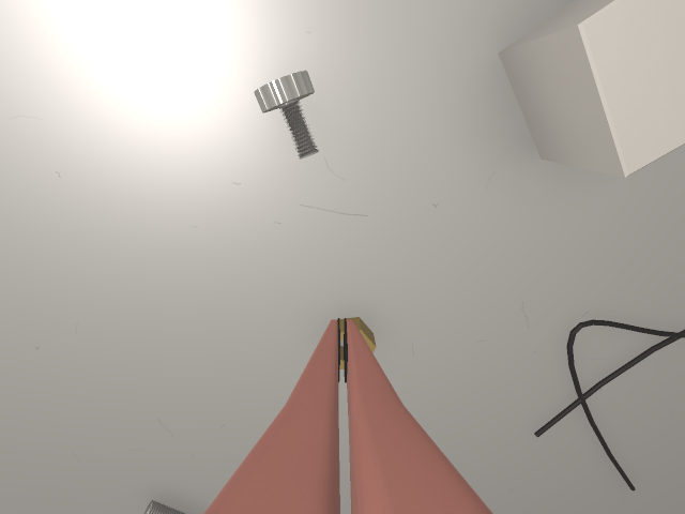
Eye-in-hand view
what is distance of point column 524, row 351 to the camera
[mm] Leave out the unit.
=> 218
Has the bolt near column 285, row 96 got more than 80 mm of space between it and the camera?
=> Yes
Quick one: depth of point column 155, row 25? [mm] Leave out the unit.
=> 144
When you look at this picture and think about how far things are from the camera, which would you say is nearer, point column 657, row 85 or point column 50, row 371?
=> point column 657, row 85
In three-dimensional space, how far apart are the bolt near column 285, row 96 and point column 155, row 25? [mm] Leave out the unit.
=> 66
